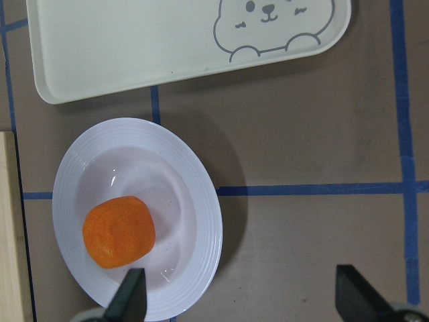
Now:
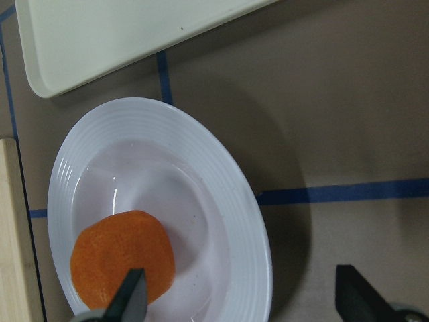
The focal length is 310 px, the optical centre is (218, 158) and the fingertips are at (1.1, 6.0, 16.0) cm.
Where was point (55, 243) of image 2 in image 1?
[58, 218]
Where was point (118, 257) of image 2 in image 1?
[122, 226]
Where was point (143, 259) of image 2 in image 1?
[138, 228]
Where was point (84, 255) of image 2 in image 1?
[96, 224]
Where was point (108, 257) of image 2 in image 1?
[115, 226]
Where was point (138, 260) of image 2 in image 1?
[135, 229]
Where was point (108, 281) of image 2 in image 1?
[114, 241]
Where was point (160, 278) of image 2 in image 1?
[148, 242]
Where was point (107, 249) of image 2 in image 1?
[114, 220]
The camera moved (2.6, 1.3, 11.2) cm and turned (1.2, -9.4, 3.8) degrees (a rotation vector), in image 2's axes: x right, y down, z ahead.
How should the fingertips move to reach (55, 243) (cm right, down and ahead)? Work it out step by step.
Match in image 1: (58, 218)
Lens distortion: small
Without the rotation = (58, 218) rotated by (-1.2, 9.4, -3.8) degrees = (121, 229)
Parallax in x = 121 − 55 = 66 px
Pixels from centre = 121 − 218 = -97 px
Depth = (focal length × move right − pixels from centre × move ahead) / parallax = (310 × 2.6 − (-97) × 11.2) / 66 = (806 − (-1086.4)) / 66 = 1892.4 / 66 = 28.7 cm
Right of the camera = (x − centre x) × depth / focal length = (55 − 218) × 28.7 / 310 = -15.1 cm
Down from the camera = (y − centre y) × depth / focal length = (243 − 158) × 28.7 / 310 = 7.9 cm
Offset = (right, down, depth) − fingertips = (-15.1, 7.9, 28.7) − (1.1, 6.0, 16.0) = (-16.2, 1.9, 12.7) cm
Would the fingertips close on that exact spot? no
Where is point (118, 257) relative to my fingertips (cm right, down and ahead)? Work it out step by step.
Match in image 1: (122, 226)
Lens distortion: small
Without the rotation = (122, 226) rotated by (-1.2, 9.4, -3.8) degrees = (180, 235)
Parallax in x = 180 − 118 = 62 px
Pixels from centre = 180 − 218 = -38 px
Depth = (focal length × move right − pixels from centre × move ahead) / parallax = (310 × 2.6 − (-38) × 11.2) / 62 = (806 − (-425.6)) / 62 = 1231.6 / 62 = 19.9 cm
Right of the camera = (x − centre x) × depth / focal length = (118 − 218) × 19.9 / 310 = -6.4 cm
Down from the camera = (y − centre y) × depth / focal length = (257 − 158) × 19.9 / 310 = 6.4 cm
Offset = (right, down, depth) − fingertips = (-6.4, 6.4, 19.9) − (1.1, 6.0, 16.0) = (-7.5, 0.4, 3.9) cm
Would the fingertips close on that exact spot? no
